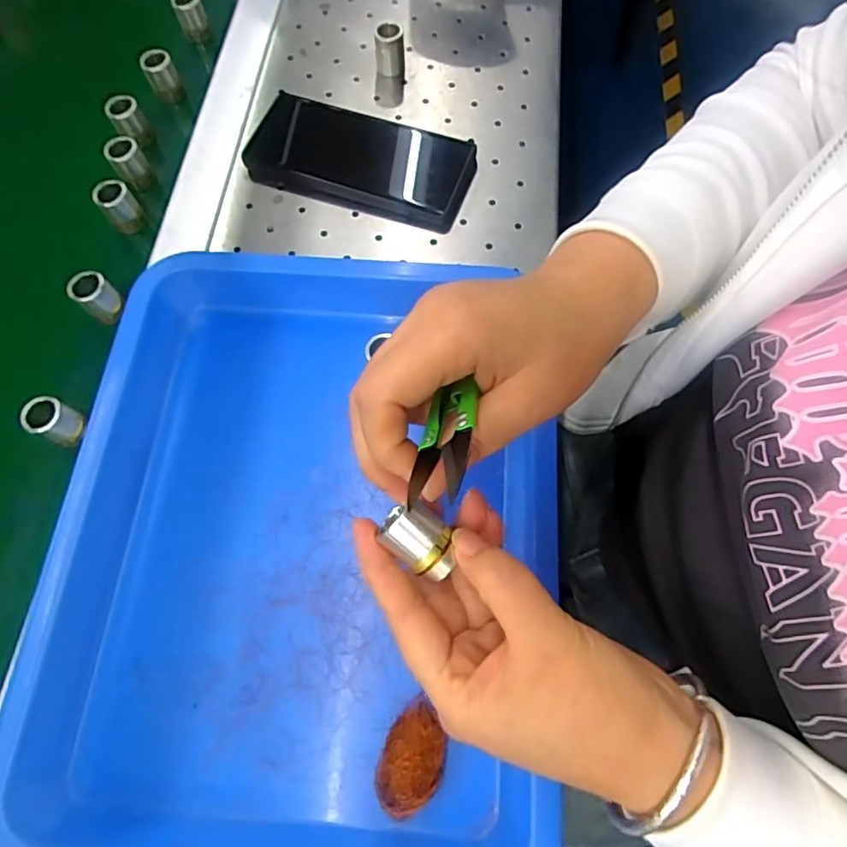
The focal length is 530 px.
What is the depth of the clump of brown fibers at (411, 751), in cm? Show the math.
Edge pixels: (431, 705), (392, 819)
True size across the view ≈ 5.8 cm
Size in the image = √((431 − 392)² + (819 − 705)²) = 120 px
Depth = focal length × true size ÷ size in the image = 530 × 5.8 ÷ 120 = 25.6 cm
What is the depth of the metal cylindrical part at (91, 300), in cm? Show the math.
Edge pixels: (73, 276), (120, 314)
True size across the view ≈ 4.1 cm
Size in the image = √((120 − 73)² + (314 − 276)²) = 60 px
Depth = focal length × true size ÷ size in the image = 530 × 4.1 ÷ 60 = 36.2 cm
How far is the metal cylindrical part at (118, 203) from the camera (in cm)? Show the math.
Edge pixels: (100, 182), (141, 229)
True size across the view ≈ 4.5 cm
Size in the image = √((141 − 100)² + (229 − 182)²) = 62 px
Depth = focal length × true size ÷ size in the image = 530 × 4.5 ÷ 62 = 38.5 cm
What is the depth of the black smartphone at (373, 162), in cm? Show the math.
Edge pixels: (253, 134), (468, 190)
True size across the view ≈ 16.6 cm
Size in the image = √((468 − 253)² + (190 − 134)²) = 222 px
Depth = focal length × true size ÷ size in the image = 530 × 16.6 ÷ 222 = 39.6 cm
